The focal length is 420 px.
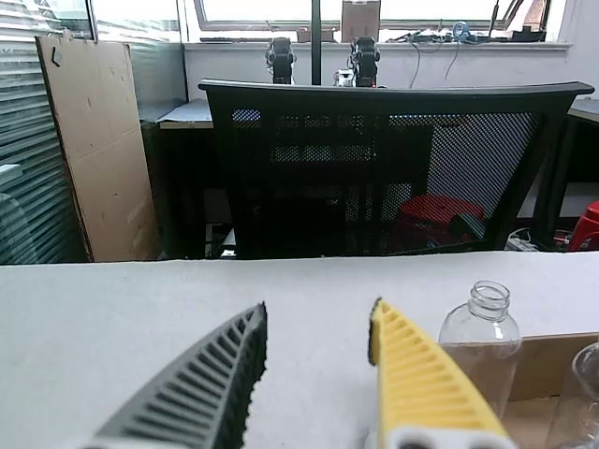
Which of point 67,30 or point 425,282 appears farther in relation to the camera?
point 67,30

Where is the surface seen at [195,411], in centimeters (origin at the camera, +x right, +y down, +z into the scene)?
(-2.1, 3.7, 8.3)

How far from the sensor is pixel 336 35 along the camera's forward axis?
196.7 cm

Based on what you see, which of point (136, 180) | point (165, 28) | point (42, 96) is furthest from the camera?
point (165, 28)

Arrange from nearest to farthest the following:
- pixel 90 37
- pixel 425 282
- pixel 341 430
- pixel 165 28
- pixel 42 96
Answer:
pixel 341 430 < pixel 425 282 < pixel 42 96 < pixel 90 37 < pixel 165 28

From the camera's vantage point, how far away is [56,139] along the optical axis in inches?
36.98

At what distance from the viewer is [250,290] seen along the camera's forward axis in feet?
1.39

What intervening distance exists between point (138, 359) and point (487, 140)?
476 millimetres

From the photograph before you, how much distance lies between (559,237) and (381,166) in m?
1.91

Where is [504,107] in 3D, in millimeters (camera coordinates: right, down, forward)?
(236, -136, 490)

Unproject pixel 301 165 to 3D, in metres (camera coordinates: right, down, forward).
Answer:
(0.001, -0.082, 0.579)

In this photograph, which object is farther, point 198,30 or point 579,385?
point 198,30

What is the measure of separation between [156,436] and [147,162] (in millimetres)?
1395

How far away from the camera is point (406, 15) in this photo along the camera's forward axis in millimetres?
2095

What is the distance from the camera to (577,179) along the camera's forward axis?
2017 mm

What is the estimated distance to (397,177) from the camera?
1.926 ft

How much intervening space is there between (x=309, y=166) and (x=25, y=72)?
0.70m

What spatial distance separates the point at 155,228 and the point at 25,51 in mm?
659

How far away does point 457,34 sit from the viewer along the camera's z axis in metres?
1.95

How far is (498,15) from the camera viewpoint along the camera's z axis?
207.9cm

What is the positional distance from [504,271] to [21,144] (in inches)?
37.49

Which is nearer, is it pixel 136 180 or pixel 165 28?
pixel 136 180

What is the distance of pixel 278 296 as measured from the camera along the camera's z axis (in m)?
0.41
